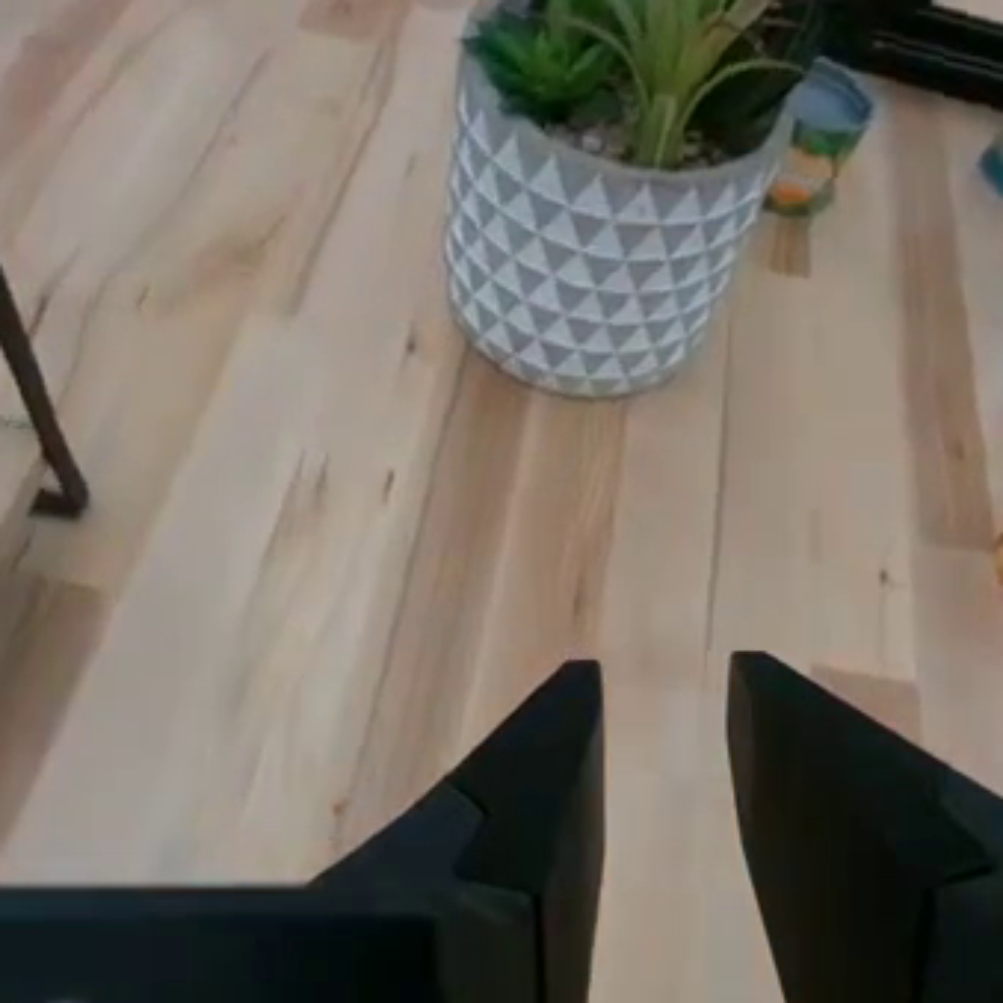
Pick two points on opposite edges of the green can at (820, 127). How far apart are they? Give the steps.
Real span: about 8.0 cm
Opposite edges: (778, 213), (848, 73)
Span in the image = sqrt((848 - 778)^2 + (213 - 73)^2) = 157 px
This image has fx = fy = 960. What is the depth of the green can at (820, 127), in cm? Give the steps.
Depth = focal length * real span / span in the image = 960 * 8.0 / 157 = 48.9 cm
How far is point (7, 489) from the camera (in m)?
0.312
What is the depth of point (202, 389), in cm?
40.2
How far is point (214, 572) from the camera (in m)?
0.361
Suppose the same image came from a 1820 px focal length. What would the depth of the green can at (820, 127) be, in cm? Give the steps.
Depth = focal length * real span / span in the image = 1820 * 8.0 / 157 = 92.7 cm
